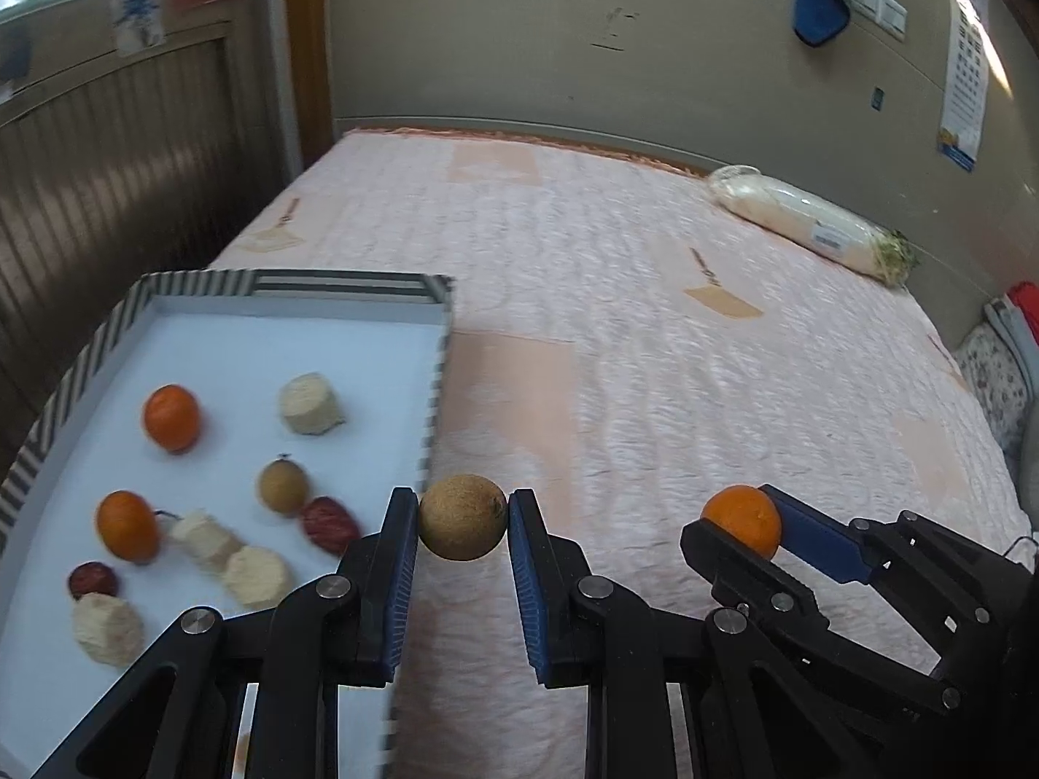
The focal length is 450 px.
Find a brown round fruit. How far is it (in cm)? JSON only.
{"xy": [464, 511], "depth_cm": 11.0}
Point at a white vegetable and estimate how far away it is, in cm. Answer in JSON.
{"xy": [784, 208], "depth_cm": 38.4}
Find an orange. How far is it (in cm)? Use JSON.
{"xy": [743, 511], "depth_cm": 12.3}
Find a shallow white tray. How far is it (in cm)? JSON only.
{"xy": [224, 334], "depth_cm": 26.0}
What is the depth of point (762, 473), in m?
0.208
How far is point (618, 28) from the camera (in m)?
0.495
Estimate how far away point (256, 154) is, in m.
0.550
